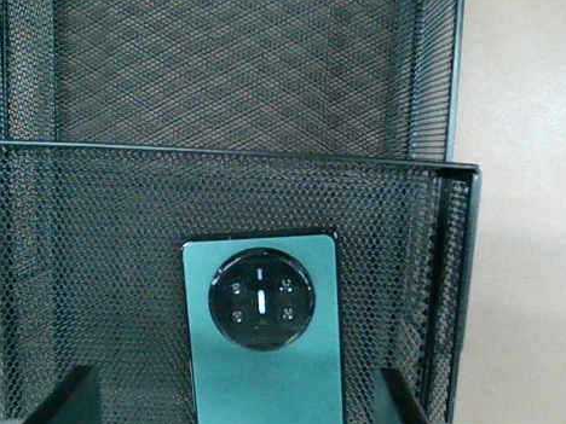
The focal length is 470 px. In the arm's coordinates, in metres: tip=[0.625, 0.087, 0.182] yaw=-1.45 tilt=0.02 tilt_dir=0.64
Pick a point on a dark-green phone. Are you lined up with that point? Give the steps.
Dark-green phone: pixel (264, 377)
Where the gripper would land: (248, 333)
Offset right in the image ≈ 0.007 m
Offset up in the image ≈ -0.022 m
Image right, in the arm's axes = (cos(yaw), sin(yaw)) = (cos(-1.45), sin(-1.45)) = (0.121, -0.993)
Image up, in the arm's axes = (-sin(yaw), cos(yaw)) = (0.993, 0.121)
Move = offset right · image right + offset up · image up = 0.007 · (0.121, -0.993) + (-0.022) · (0.993, 0.121) = (-0.021, -0.010) m
Goal = tip + move = (0.625, 0.087) + (-0.021, -0.010) = (0.604, 0.077) m
Distance to move = √((-0.021)² + (-0.010)²) = 0.023 m
Lined up (within 0.02 m)? 0.023 ≥ 0.02, so no
